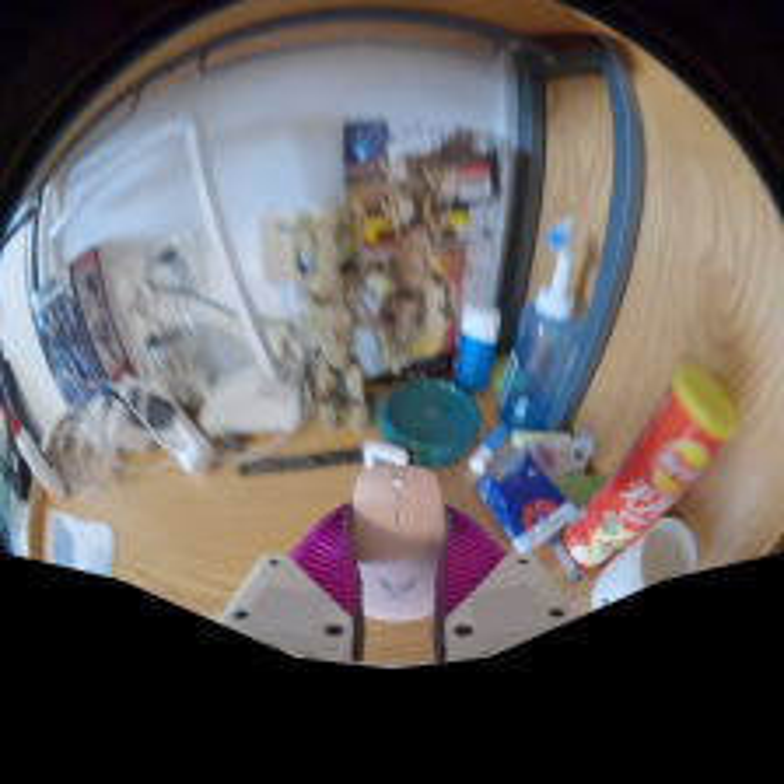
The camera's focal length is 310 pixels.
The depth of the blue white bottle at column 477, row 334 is 35.7 cm.
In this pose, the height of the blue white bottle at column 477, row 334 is 13.1 cm.
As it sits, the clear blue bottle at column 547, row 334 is 25.0 cm tall.
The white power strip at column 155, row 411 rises 10.5 cm from the table.
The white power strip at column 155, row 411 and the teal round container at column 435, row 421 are 35.8 cm apart.
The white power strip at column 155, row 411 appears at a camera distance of 30.2 cm.
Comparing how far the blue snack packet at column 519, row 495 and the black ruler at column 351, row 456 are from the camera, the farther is the black ruler.
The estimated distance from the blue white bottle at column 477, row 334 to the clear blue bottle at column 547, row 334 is 9.5 cm.
